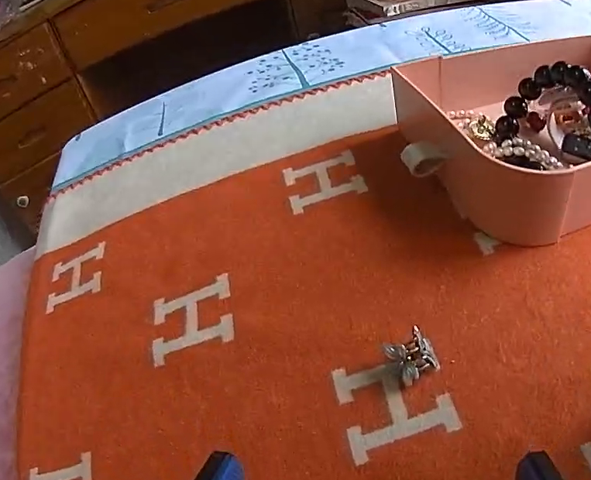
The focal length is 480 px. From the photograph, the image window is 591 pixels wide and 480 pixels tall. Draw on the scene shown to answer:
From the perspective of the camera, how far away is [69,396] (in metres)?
0.232

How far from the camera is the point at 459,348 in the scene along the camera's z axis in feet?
0.632

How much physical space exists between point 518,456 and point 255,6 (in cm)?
109.2

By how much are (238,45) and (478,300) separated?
1053mm

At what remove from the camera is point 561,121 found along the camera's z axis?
0.836 ft

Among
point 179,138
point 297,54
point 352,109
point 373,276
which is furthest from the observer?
point 297,54

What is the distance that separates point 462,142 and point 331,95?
169 mm

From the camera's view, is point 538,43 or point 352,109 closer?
point 538,43

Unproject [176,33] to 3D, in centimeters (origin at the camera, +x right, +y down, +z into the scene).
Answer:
(-29.8, -49.8, 104.5)

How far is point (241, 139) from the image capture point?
1.140 ft

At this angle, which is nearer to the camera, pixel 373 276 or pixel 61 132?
pixel 373 276

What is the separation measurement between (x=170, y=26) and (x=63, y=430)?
95.0cm

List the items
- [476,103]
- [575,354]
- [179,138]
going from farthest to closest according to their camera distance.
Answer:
[179,138] → [476,103] → [575,354]

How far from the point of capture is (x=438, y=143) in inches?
9.73

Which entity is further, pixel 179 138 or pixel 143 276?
pixel 179 138

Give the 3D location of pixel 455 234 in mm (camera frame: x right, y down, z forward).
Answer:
(82, -4, 237)

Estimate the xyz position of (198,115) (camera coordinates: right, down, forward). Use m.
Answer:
(-0.085, -0.108, 0.397)

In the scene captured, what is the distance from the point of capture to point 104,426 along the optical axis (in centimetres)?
21.4

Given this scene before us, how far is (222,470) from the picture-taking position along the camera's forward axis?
0.326ft

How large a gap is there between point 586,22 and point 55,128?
108.8cm

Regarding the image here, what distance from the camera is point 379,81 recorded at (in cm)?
36.2

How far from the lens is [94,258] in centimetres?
30.2

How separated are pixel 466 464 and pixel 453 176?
0.148m
